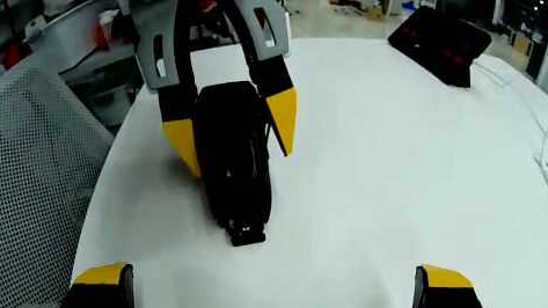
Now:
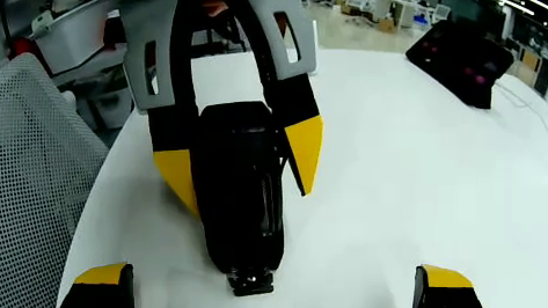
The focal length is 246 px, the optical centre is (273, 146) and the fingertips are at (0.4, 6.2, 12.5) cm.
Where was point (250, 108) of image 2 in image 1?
[240, 86]
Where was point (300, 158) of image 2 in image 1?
[280, 123]
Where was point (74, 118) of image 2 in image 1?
[81, 112]
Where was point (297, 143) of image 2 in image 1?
[276, 110]
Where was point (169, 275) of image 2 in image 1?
[173, 243]
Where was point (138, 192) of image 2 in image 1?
[144, 172]
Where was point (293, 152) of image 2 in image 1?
[274, 118]
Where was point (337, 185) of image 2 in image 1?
[321, 164]
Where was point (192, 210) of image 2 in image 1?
[195, 170]
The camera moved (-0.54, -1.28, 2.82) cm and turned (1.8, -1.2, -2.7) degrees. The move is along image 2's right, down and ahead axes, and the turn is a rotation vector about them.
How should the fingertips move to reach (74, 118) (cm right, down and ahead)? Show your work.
In image 1: (81, 112)
Lens distortion: too large to triangulate
Depth ≈ 21.6 cm
Right of the camera ≈ -23.1 cm
Down from the camera ≈ -3.2 cm
From the fingertips = (right, down, depth) − fingertips = (-23.1, -3.2, 21.6) − (0.4, 6.2, 12.5) = (-23.5, -9.4, 9.1) cm
Would closing now pinch that exact spot? no
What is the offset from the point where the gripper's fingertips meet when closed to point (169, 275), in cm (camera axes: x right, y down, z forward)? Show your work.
In image 1: (173, 243)
Lens distortion: too large to triangulate
Depth ≈ 14.0 cm
Right of the camera ≈ -7.0 cm
Down from the camera ≈ 8.8 cm
From the fingertips = (right, down, depth) − fingertips = (-7.0, 8.8, 14.0) − (0.4, 6.2, 12.5) = (-7.4, 2.6, 1.5) cm
Would closing now pinch that exact spot? no
